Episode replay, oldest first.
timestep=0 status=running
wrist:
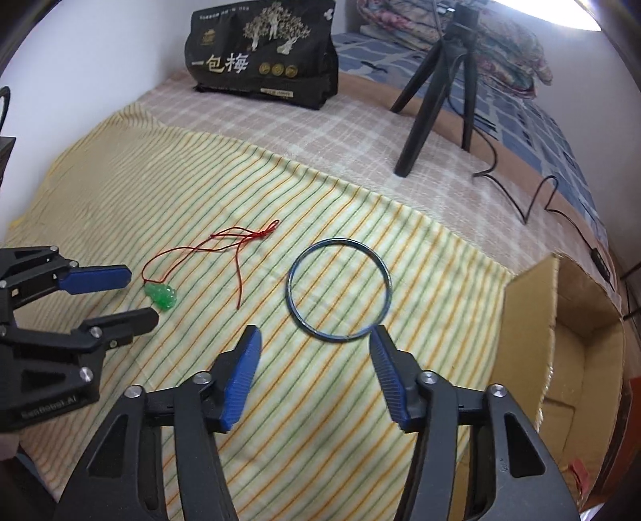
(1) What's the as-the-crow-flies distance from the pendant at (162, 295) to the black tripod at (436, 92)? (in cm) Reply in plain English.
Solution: A straight line from the pendant at (162, 295) to the black tripod at (436, 92) would be 28.6 centimeters long.
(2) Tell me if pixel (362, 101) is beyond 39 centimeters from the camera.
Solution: Nope.
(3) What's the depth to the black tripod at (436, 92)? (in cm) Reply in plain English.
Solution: The black tripod at (436, 92) sits 16.6 centimeters from the camera.
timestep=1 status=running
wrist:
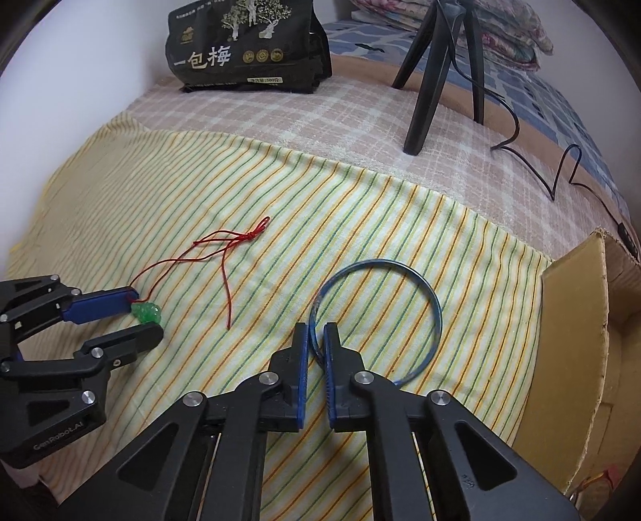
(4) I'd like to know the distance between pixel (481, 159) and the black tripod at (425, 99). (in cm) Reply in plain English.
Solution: Measured in 3D, the distance from pixel (481, 159) to the black tripod at (425, 99) is 7.5 centimeters.
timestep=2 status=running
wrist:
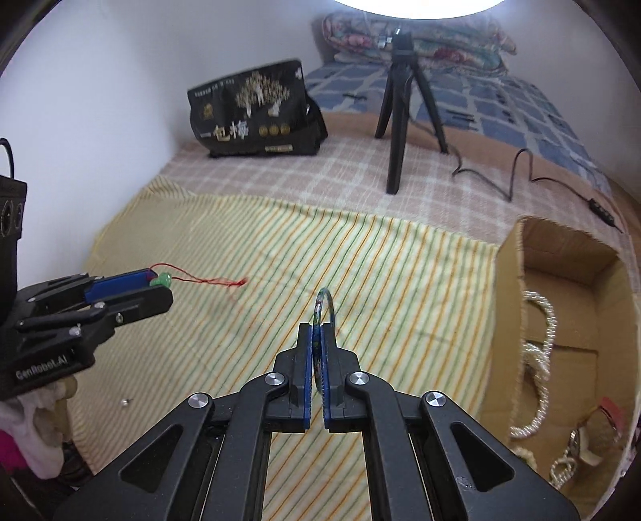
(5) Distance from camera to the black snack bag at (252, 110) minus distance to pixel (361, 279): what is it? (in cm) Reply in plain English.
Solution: The extra depth of the black snack bag at (252, 110) over pixel (361, 279) is 9.7 centimeters.
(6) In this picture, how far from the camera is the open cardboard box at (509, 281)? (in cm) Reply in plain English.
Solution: The open cardboard box at (509, 281) has a depth from the camera of 14.6 centimeters.
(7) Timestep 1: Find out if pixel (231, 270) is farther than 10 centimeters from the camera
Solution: Yep.
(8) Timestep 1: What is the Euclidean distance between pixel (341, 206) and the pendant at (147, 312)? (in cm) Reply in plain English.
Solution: The vector from pixel (341, 206) to the pendant at (147, 312) has a length of 14.0 centimeters.
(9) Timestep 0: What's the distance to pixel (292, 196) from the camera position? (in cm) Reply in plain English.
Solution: Seen from the camera, pixel (292, 196) lies at a depth of 19.2 centimeters.
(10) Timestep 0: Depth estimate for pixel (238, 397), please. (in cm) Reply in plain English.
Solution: Seen from the camera, pixel (238, 397) lies at a depth of 7.8 centimeters.
